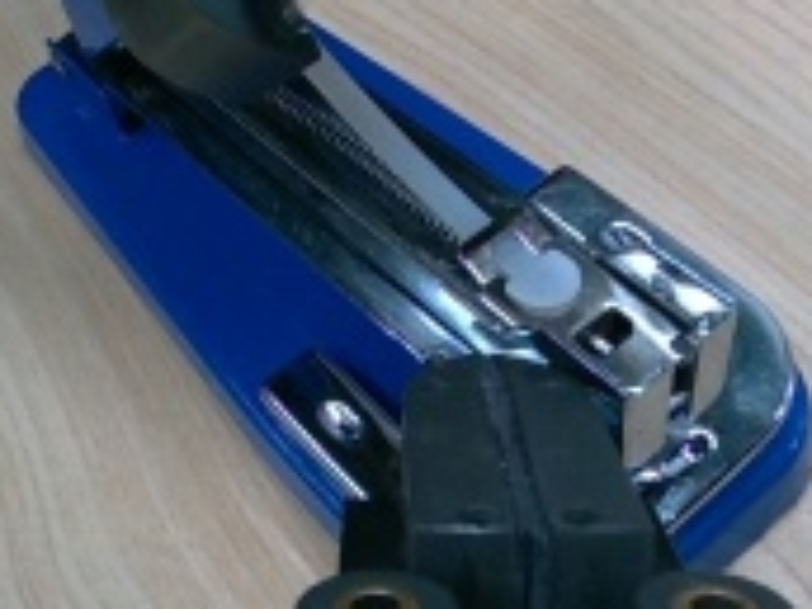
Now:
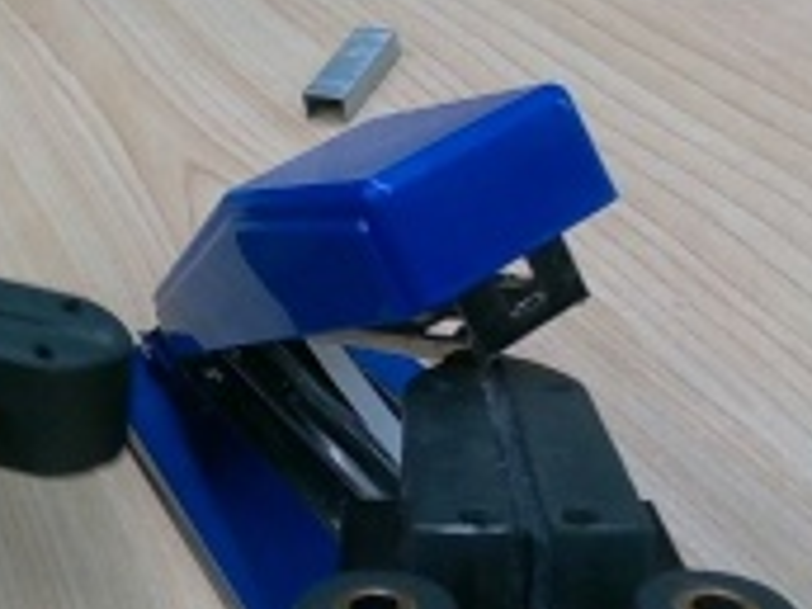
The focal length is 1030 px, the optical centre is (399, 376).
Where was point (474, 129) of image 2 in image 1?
out of view
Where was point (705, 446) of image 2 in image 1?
[718, 153]
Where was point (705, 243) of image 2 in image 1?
out of view
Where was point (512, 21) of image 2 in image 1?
out of view
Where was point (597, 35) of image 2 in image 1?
out of view
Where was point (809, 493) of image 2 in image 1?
out of view
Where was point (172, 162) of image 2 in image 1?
out of view
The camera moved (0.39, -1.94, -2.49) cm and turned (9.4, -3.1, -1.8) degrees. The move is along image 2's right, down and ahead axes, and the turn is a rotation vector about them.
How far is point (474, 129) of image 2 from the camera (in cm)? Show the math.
Same point in image 1: out of view, so can't triangulate
Depth ≈ 8.3 cm
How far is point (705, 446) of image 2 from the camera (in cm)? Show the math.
Same point in image 1: (718, 153)
Lens distortion: small
Without the rotation = (718, 153) rotated by (-9.4, 3.1, 1.8) degrees = (777, 334)
Disparity in y = 334 - 446 = -112 px
Pixels from centre = 334 - 376 = -42 px
Depth = (focal length * move down - pixels from centre * move ahead) / disparity = (1030 * (-1.94) - (-42) * (-2.49)) / (-112) = (-1998.2 - 104.58) / (-112) = -2102.78 / (-112) = 18.8 cm
